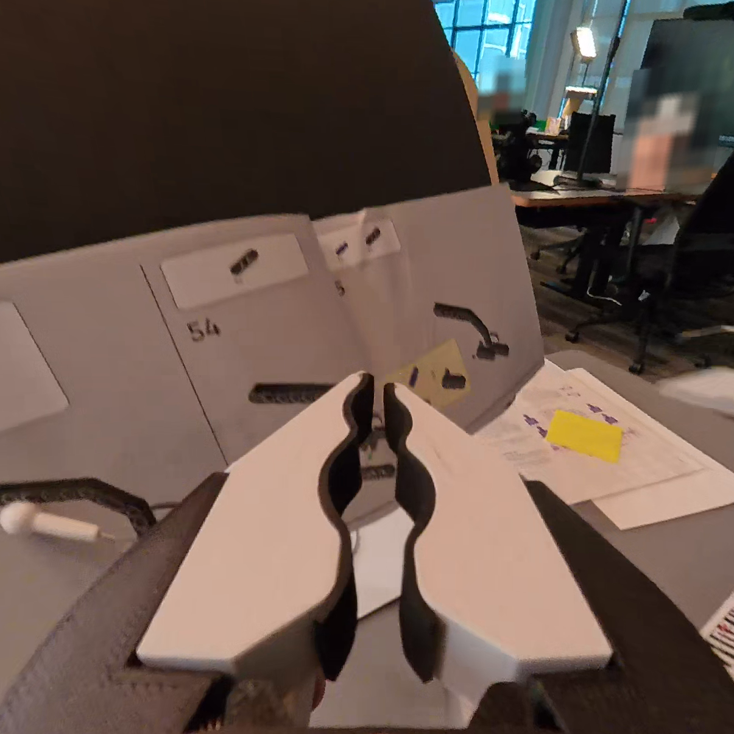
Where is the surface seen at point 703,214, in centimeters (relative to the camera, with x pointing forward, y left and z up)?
(204.7, -138.5, 60.0)

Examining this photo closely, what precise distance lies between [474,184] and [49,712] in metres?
0.313

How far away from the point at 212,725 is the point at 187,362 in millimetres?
140

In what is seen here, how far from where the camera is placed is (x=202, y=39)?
219 mm

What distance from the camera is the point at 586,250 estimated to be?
292.0 cm

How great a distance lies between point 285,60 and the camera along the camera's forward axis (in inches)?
9.36

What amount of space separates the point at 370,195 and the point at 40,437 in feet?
0.579

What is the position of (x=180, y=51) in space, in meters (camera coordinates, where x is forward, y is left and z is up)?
(0.213, 0.071, 0.119)

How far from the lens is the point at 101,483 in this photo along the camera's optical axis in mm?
164

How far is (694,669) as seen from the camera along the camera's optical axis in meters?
0.057

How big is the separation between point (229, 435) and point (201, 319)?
0.044 meters

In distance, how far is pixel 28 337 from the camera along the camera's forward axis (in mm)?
152

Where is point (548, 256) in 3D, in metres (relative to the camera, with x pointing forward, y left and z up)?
(4.194, -1.536, 0.876)

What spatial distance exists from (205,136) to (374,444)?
14.5 cm

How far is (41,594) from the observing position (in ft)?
0.508

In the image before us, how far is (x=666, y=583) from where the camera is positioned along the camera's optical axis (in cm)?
35.7

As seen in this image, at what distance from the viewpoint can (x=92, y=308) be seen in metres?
0.163
